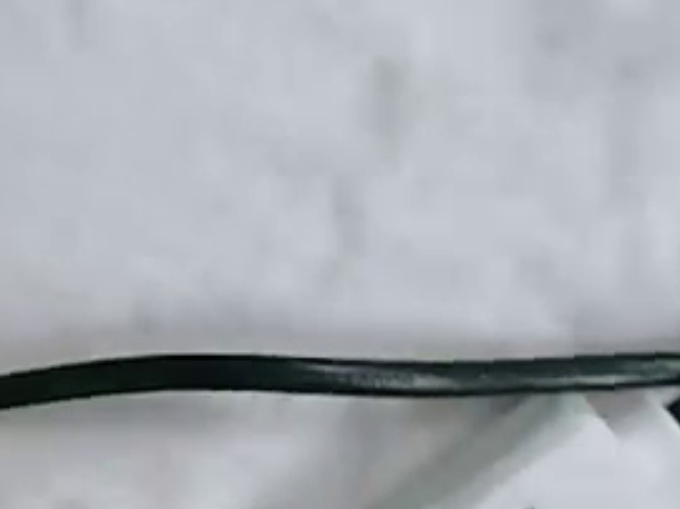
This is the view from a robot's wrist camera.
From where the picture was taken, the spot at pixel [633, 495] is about 176 millimetres away.
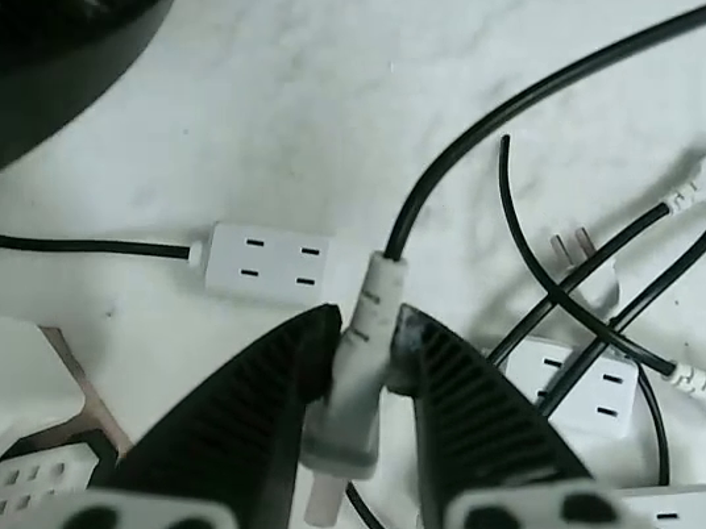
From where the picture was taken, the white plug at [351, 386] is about 123 millimetres away.
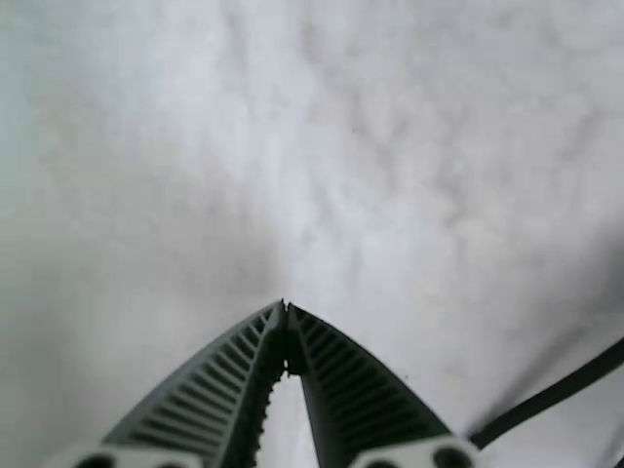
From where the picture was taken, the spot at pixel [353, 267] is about 134 millimetres away.
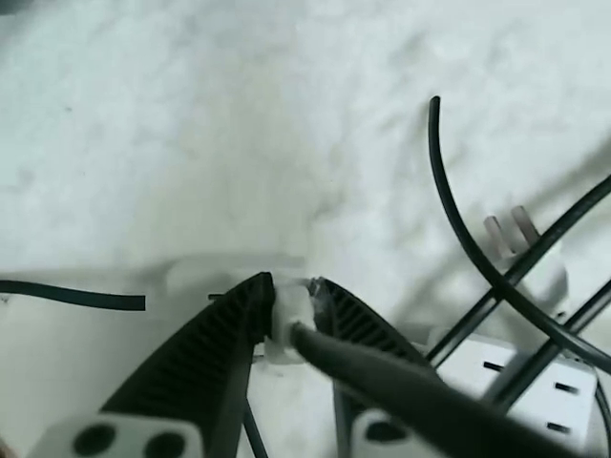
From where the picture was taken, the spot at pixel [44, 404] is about 153 millimetres away.
